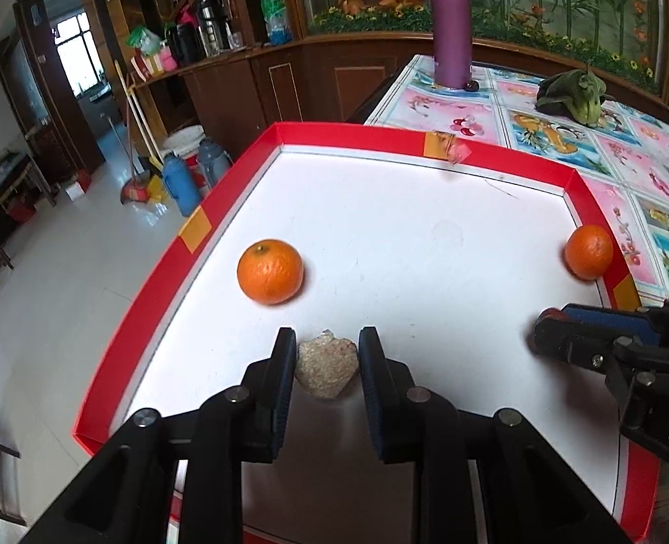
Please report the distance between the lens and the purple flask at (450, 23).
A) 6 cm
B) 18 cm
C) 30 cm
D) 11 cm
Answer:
C) 30 cm
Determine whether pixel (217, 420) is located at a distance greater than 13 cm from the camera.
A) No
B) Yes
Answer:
A) No
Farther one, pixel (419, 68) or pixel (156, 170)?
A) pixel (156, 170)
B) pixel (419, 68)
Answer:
A) pixel (156, 170)
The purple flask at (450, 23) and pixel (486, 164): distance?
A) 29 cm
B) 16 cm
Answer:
A) 29 cm
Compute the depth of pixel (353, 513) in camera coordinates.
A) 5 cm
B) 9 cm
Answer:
B) 9 cm
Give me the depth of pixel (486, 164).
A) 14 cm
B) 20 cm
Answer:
B) 20 cm
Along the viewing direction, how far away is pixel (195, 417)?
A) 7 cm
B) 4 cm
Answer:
A) 7 cm
